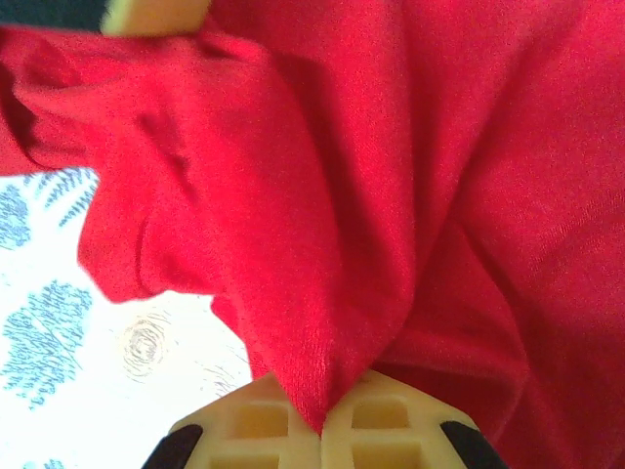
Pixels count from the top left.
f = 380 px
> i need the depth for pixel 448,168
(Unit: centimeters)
11.3 cm
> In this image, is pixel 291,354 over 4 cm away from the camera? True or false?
True
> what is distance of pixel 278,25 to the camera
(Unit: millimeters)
117 mm
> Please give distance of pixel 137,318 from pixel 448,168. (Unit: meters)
0.155 m
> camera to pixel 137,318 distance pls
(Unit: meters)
0.182 m
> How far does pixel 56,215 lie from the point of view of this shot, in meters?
0.214 m
